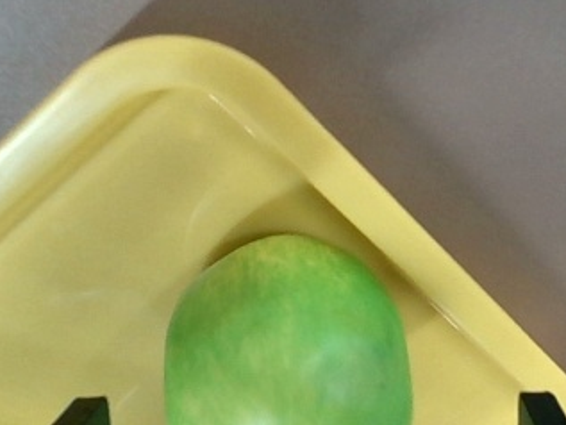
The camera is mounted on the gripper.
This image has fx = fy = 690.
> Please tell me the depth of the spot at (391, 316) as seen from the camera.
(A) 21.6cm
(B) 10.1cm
(A)
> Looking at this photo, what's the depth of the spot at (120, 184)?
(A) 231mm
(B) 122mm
(A)
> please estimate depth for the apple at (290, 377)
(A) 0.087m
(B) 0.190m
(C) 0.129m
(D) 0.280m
(B)
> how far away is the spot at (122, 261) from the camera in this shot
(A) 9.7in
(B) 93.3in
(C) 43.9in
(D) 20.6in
(A)
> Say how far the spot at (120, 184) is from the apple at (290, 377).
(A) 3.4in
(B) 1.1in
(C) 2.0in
(A)
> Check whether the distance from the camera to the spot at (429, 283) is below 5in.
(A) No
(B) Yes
(A)
